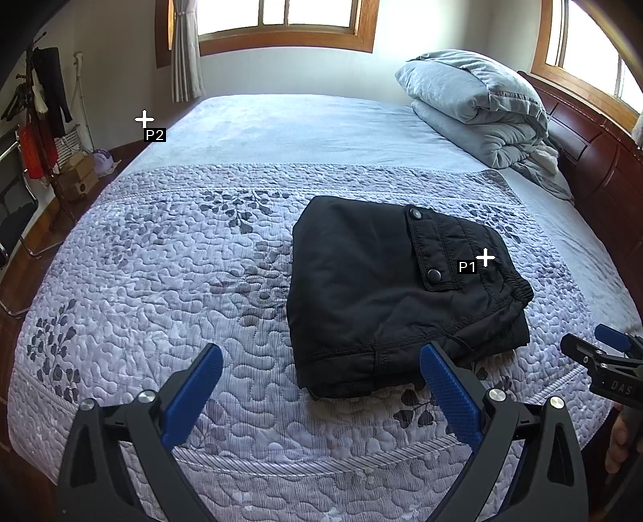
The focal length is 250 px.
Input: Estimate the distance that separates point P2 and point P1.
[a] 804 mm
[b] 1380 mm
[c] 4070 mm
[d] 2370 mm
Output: d
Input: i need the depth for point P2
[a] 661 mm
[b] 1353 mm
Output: b
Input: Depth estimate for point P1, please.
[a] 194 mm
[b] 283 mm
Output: b
